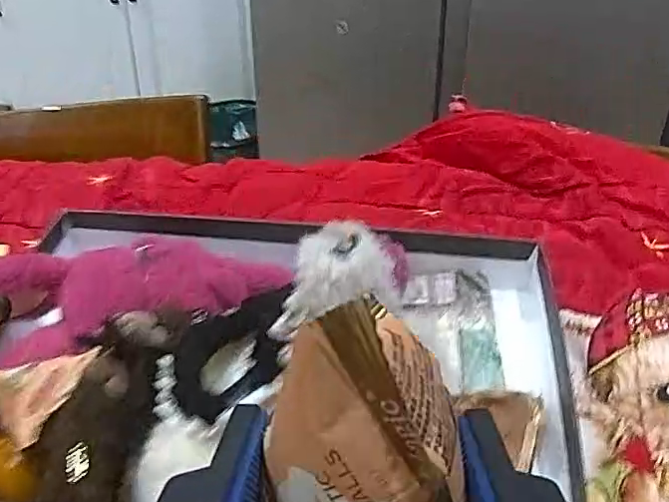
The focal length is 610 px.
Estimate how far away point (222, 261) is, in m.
0.32
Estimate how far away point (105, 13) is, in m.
1.57
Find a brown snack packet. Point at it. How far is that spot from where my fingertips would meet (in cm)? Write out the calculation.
Where the fingertips would meet: pixel (364, 427), depth ≈ 12.9 cm
Brown snack packet: pixel (362, 444), depth ≈ 9.1 cm
Ahead = object depth - fingertip depth = 9.1 - 12.9 = -3.8 cm
Right of the fingertips ≈ -0.1 cm
Down from the fingertips ≈ -0.8 cm
Straight-line distance = √(ahead² + right² + down²) = √((-3.8)² + (-0.1)² + (-0.8)²) = 3.9 cm
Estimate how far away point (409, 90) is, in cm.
124.0
